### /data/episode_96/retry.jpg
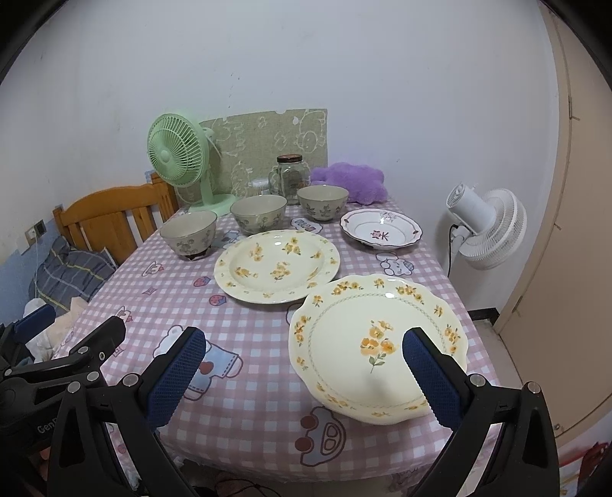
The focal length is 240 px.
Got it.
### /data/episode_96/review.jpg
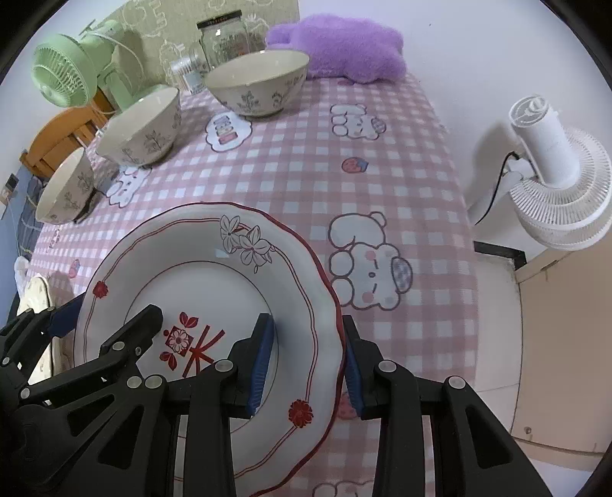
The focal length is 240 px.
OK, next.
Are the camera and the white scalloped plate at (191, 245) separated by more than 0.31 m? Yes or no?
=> No.
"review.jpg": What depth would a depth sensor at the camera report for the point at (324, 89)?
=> Around 0.271 m.
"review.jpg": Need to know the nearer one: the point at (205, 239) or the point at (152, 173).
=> The point at (205, 239) is closer.
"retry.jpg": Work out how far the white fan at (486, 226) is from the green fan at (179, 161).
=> Close to 0.881 m.
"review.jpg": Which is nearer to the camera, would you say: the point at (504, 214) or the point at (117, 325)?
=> Pretty sure it's the point at (117, 325).
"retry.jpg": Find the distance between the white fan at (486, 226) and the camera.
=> Looks like 0.557 m.
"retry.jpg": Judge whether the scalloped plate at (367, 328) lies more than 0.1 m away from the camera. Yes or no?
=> Yes.
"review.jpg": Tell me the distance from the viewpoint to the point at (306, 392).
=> Its depth is about 0.096 m.
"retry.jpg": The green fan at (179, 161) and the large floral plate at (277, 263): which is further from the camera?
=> It would be the green fan.
